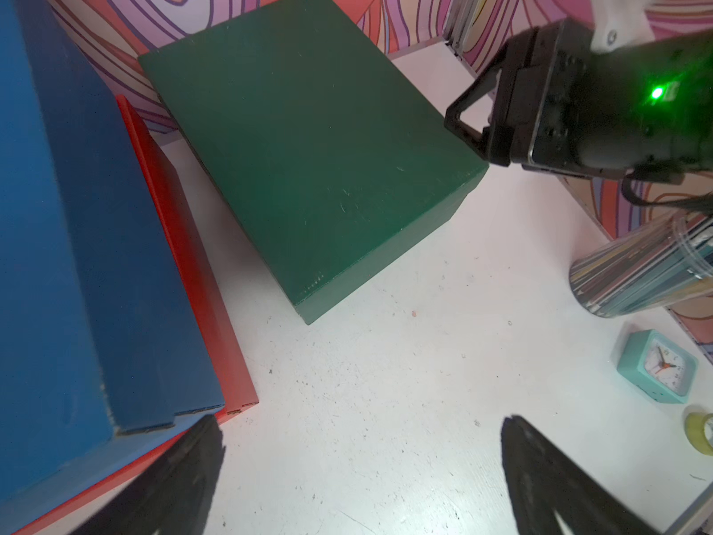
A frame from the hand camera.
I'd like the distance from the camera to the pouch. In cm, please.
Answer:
Not in the image
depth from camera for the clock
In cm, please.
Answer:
35.4
